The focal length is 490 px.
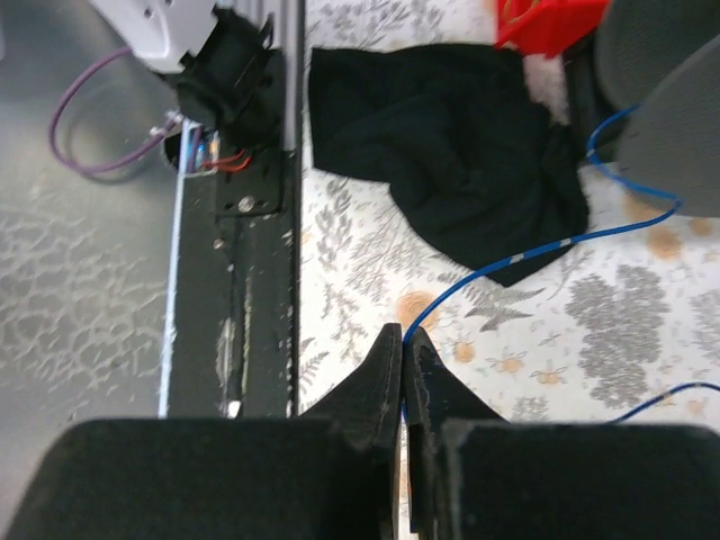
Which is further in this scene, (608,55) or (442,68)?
(442,68)

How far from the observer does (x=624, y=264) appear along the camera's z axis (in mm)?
428

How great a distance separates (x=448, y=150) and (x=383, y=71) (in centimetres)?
13.2

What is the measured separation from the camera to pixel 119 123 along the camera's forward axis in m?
0.582

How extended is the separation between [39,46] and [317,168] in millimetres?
408

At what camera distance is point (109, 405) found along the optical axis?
0.490 meters

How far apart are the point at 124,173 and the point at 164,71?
0.639 ft

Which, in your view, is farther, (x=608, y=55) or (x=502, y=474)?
(x=608, y=55)

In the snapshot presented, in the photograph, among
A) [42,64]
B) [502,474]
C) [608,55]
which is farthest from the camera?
[42,64]

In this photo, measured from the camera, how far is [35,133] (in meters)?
0.602

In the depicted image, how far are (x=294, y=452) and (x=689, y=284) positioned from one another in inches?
19.14

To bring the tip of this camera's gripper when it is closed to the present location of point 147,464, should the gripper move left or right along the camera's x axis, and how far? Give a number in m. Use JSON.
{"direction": "left", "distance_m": 0.028}

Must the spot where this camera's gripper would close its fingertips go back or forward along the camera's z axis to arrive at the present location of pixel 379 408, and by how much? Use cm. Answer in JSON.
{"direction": "back", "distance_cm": 6.6}

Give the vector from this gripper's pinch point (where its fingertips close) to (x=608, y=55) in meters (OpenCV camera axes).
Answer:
(0.113, -0.131, 0.090)

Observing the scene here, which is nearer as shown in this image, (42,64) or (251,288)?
(251,288)

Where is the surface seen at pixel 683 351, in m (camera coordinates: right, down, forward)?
(0.284, 0.072, 0.399)

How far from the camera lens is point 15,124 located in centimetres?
61.2

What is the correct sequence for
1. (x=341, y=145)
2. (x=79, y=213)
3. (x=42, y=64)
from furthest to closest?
(x=42, y=64)
(x=79, y=213)
(x=341, y=145)

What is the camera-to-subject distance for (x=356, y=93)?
50.9 cm

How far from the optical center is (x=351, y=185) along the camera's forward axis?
505 millimetres

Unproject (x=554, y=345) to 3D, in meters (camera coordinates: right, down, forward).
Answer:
(0.175, 0.069, 0.423)

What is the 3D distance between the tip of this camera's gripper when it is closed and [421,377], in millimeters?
50

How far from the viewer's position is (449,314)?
45.0 cm

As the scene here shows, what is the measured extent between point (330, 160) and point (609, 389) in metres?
0.339

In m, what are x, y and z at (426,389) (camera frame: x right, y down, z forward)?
(0.013, 0.023, 0.091)

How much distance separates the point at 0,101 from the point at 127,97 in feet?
0.541

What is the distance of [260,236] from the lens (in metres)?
0.509
